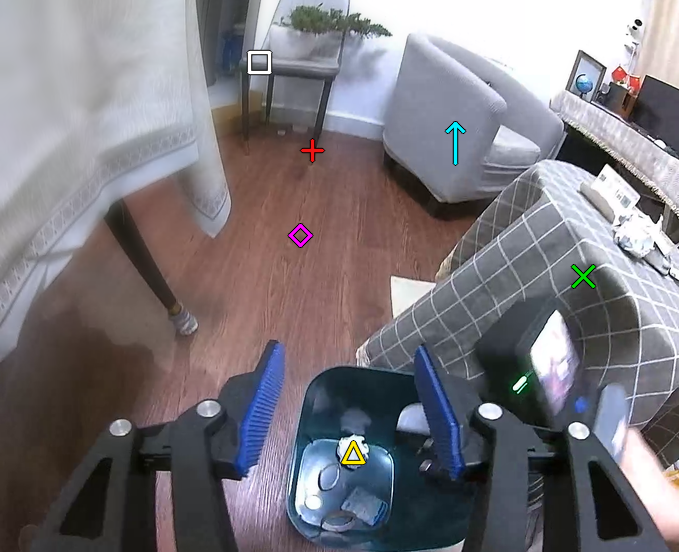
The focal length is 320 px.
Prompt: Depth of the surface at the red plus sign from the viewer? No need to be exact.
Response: 127 cm.

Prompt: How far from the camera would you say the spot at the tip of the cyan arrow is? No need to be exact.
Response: 93 cm.

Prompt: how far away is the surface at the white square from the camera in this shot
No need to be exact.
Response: 100 cm.

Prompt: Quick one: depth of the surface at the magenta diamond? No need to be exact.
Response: 97 cm.

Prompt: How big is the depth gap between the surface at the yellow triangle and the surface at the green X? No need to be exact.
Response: 28 cm.

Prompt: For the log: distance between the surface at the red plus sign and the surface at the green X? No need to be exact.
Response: 122 cm.

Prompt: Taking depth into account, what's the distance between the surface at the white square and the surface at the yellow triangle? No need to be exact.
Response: 129 cm.

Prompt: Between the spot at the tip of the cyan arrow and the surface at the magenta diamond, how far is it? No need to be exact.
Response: 64 cm.

